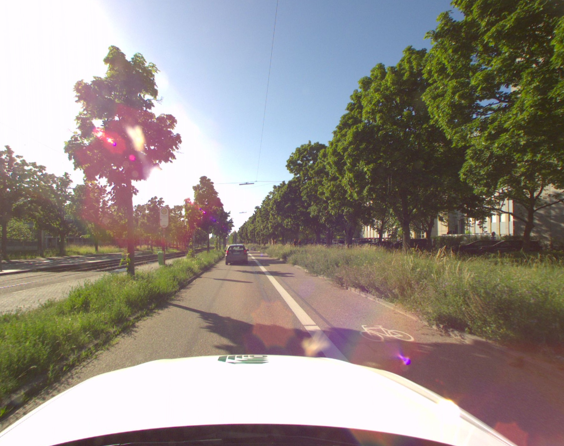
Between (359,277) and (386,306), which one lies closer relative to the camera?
(386,306)

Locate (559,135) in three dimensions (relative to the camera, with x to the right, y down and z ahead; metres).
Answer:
(7.01, -2.18, 9.08)

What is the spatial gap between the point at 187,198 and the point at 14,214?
24295 millimetres

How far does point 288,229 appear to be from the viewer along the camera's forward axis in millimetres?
56649

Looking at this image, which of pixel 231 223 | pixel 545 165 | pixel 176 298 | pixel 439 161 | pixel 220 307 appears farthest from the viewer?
pixel 231 223

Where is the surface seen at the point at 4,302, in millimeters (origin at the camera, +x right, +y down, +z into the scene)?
(-6809, 1915, 6426)

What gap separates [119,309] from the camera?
5347 millimetres

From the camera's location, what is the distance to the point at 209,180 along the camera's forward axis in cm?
3126

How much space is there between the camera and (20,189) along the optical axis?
102 feet

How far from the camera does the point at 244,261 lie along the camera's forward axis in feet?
69.9

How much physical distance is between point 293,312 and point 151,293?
3.68 meters

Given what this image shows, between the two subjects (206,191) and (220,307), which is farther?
(206,191)

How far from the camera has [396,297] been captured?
7233 mm

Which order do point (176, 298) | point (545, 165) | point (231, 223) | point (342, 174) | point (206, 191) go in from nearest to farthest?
1. point (176, 298)
2. point (545, 165)
3. point (342, 174)
4. point (206, 191)
5. point (231, 223)

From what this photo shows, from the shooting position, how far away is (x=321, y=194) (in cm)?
3477

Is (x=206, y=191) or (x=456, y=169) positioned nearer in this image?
(x=456, y=169)

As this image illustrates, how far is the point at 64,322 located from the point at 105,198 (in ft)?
195

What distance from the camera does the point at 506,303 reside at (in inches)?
195

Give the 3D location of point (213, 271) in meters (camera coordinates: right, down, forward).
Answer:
(-3.86, 2.68, 16.34)

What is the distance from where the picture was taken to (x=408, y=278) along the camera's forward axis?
7.45 m

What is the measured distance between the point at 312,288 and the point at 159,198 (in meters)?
43.4

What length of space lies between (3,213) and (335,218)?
124 feet

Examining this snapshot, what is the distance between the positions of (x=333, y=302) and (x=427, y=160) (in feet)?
42.7
